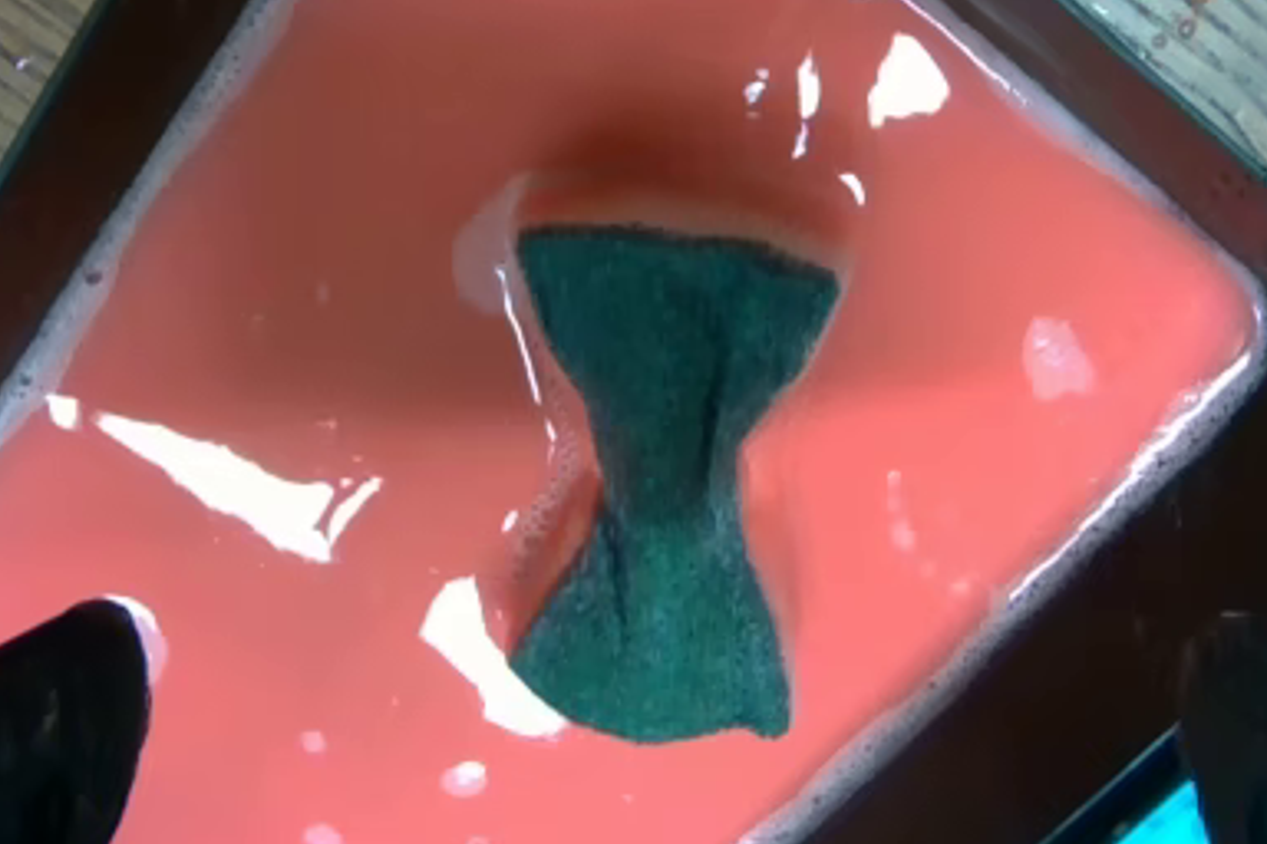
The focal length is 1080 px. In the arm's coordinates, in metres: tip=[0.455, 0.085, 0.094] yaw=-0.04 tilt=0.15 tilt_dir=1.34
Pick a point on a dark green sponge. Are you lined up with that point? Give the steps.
Dark green sponge: at (681, 318)
Spot straight below the gripper: (648, 370)
Offset right in the picture ≈ 0.005 m
Offset up in the picture ≈ 0.008 m
Picture right, in the arm's axes = (cos(yaw), sin(yaw)) = (cos(-0.04), sin(-0.04)) = (0.999, -0.040)
Picture up, in the arm's axes = (-sin(yaw), cos(yaw)) = (0.040, 0.999)
Move = offset right · picture right + offset up · picture up = 0.005 · (0.999, -0.040) + 0.008 · (0.040, 0.999) = (0.005, 0.008) m
Goal = tip + move = (0.455, 0.085) + (0.005, 0.008) = (0.460, 0.093) m
Length of the move = √(0.005² + 0.008²) = 0.009 m
Lined up (within 0.02 m)? 0.009 < 0.02, so yes
